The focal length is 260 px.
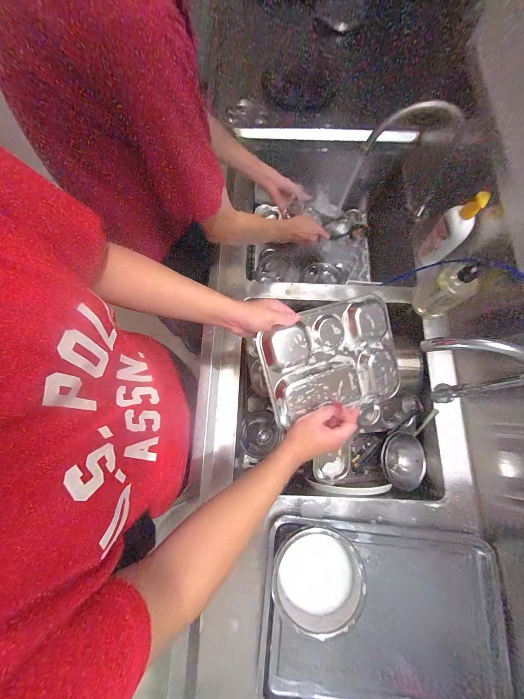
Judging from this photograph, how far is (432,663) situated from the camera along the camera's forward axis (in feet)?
1.697

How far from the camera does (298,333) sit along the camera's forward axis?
18.79 inches

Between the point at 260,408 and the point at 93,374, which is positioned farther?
the point at 260,408

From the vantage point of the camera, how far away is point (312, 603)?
21.32 inches

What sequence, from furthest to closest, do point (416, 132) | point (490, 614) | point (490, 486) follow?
point (416, 132)
point (490, 486)
point (490, 614)

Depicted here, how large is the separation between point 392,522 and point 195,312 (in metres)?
0.627

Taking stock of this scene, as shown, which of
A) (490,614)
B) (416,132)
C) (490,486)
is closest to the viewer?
(490,614)

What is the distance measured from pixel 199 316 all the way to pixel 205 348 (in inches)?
9.86

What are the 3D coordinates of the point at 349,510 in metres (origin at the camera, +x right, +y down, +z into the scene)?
(0.202, 0.373, 0.600)

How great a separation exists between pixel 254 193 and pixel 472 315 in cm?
67.2

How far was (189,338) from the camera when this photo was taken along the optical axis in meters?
0.698

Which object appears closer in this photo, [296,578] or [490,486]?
[296,578]

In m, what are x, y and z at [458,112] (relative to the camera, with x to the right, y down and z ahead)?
(0.423, -0.510, 0.559)

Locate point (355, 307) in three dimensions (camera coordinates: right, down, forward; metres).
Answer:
(0.192, -0.087, 0.531)

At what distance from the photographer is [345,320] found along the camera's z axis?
53.2cm

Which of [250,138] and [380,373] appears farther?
[250,138]

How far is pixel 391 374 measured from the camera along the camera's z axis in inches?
21.34

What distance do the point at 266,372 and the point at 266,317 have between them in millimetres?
104

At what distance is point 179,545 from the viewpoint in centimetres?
33.2

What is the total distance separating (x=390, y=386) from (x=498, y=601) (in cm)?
48.2

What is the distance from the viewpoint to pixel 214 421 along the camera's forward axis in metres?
0.670

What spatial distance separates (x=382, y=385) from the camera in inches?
21.33

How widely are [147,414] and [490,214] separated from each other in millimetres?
912
